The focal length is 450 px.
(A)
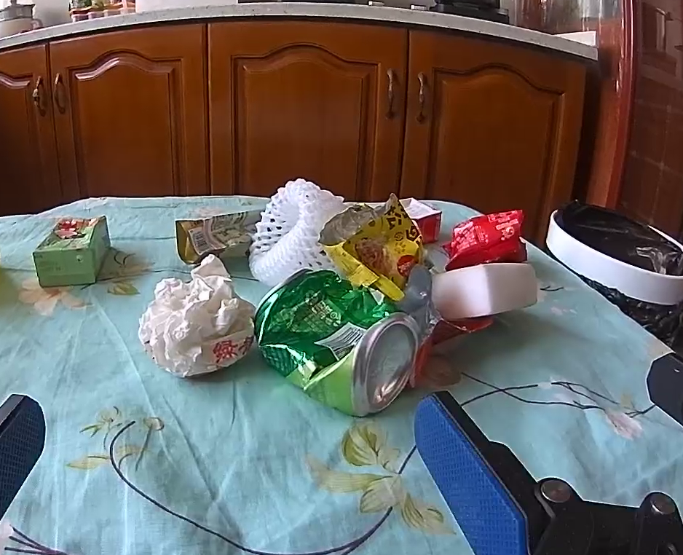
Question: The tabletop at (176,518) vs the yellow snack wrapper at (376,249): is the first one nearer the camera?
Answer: yep

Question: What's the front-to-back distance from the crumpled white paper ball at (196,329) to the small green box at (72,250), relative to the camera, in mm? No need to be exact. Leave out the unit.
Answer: 71

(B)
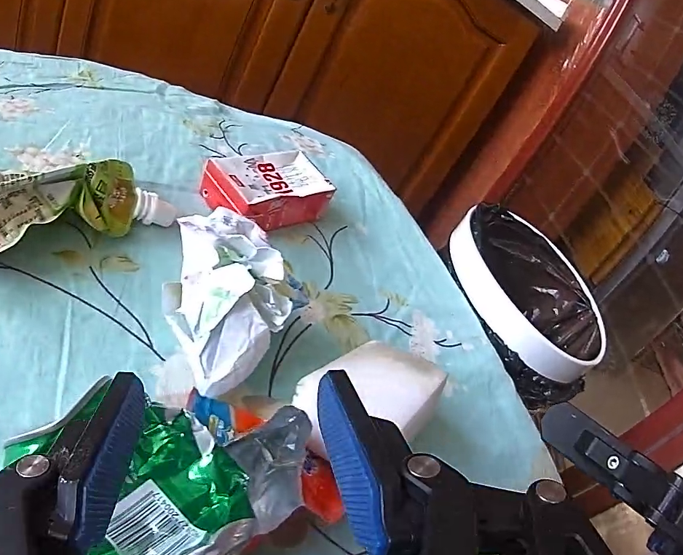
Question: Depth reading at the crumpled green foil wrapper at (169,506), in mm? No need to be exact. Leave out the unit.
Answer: 130

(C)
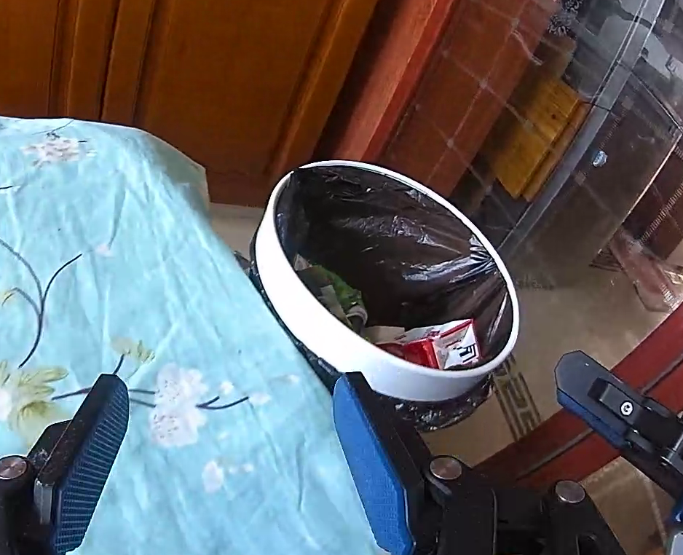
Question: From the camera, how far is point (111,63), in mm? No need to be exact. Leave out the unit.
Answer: 639

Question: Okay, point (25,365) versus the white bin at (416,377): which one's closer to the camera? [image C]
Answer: point (25,365)

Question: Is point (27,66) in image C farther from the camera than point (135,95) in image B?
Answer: yep

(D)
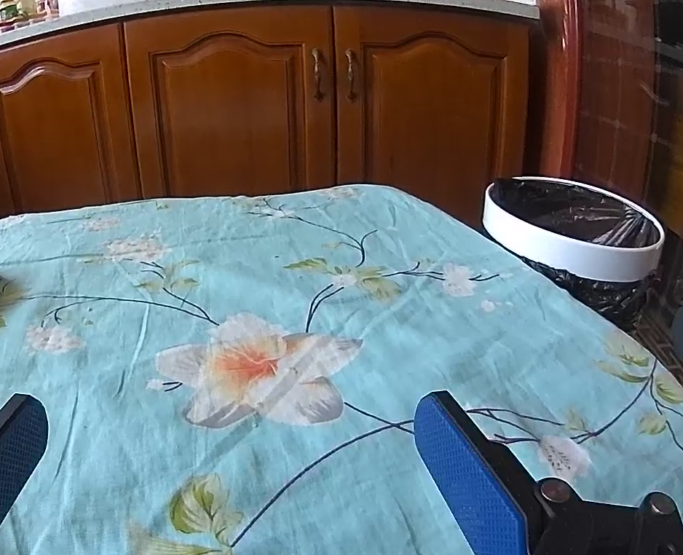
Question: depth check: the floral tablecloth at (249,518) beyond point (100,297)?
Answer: nope

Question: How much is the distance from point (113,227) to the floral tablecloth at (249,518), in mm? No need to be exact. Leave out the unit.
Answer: 349

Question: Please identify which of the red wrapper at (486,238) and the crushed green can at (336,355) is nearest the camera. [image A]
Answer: crushed green can

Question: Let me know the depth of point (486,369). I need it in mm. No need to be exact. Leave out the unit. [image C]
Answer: 263

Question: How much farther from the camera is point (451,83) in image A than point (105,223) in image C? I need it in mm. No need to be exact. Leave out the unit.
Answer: 674

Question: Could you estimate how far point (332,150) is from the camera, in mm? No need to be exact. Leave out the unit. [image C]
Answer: 987

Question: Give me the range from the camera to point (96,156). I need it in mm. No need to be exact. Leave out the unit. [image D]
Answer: 913

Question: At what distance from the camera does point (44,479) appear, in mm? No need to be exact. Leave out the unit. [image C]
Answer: 62

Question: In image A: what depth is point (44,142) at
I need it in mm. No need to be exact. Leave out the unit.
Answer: 995

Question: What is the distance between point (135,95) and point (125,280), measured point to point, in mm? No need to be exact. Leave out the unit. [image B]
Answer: 324

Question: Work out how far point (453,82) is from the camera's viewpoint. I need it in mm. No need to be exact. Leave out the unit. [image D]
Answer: 899

